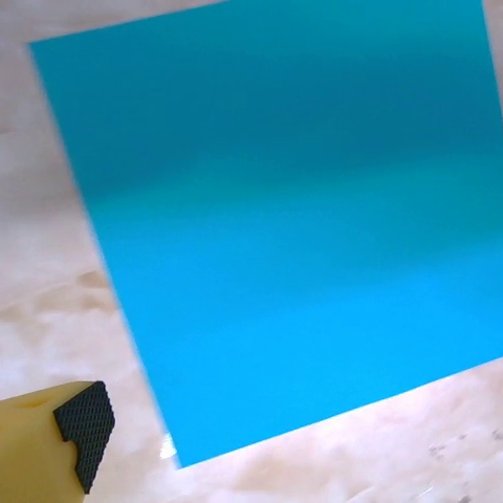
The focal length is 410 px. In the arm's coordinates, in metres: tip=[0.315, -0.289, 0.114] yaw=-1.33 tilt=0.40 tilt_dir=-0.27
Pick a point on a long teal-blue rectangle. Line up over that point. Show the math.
Long teal-blue rectangle: pixel (290, 167)
Spot straight below the gripper: (267, 306)
Offset right in the image ≈ 0.011 m
Offset up in the image ≈ 0.064 m
Image right, in the arm's axes = (cos(yaw), sin(yaw)) = (cos(-1.33), sin(-1.33)) = (0.238, -0.971)
Image up, in the arm's axes = (-sin(yaw), cos(yaw)) = (0.971, 0.238)
Move = offset right * image right + offset up * image up = 0.011 * (0.238, -0.971) + 0.064 * (0.971, 0.238) = (0.065, 0.005) m
New position = tip + move = (0.315, -0.289) + (0.065, 0.005) = (0.380, -0.284) m
Length of the move = sqrt(0.065^2 + 0.005^2) = 0.065 m
Already lined up (within 0.02 m)? 0.065 >= 0.02, so no
